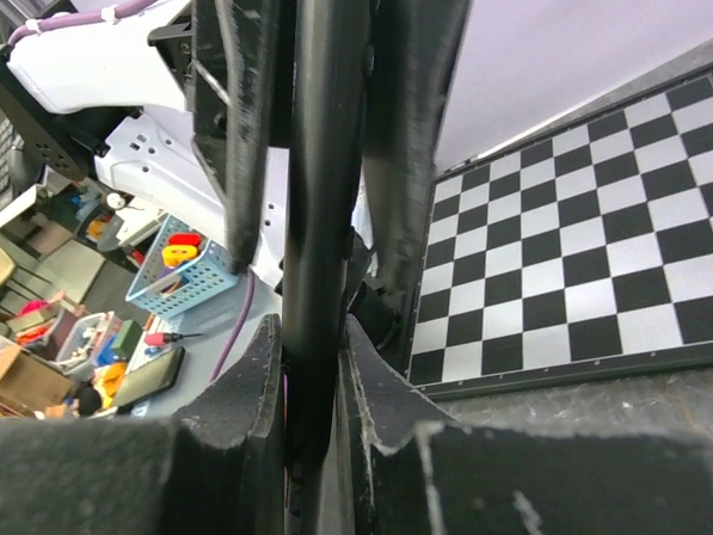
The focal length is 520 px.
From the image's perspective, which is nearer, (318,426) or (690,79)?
(318,426)

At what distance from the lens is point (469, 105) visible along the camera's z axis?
27.60 inches

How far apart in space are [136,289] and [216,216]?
527mm

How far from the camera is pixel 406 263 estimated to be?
0.101 metres

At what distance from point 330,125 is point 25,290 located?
5.368 meters

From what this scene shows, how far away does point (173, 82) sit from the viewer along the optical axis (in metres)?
0.299

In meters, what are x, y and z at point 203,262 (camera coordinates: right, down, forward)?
(-0.243, -0.009, 0.803)

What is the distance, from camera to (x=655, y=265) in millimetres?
401

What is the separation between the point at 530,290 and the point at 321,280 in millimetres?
386

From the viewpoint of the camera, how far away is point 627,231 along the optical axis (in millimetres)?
435

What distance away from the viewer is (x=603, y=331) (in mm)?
391

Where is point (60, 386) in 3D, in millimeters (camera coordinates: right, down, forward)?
(-1762, 707, 2936)

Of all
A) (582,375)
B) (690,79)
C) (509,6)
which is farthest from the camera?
(509,6)

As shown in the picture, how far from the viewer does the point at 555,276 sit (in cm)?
44.8

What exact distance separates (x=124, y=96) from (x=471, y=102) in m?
0.481

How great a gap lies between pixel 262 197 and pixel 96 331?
3266mm

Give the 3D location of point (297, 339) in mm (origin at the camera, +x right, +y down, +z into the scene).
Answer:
(-13, 15, 109)

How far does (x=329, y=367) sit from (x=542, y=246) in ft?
1.339

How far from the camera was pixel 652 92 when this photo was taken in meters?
0.523

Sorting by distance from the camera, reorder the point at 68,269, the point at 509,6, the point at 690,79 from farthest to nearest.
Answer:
the point at 68,269 > the point at 509,6 > the point at 690,79

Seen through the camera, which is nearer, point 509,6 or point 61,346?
point 509,6

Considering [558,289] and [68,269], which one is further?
[68,269]

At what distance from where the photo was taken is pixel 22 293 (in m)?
4.488
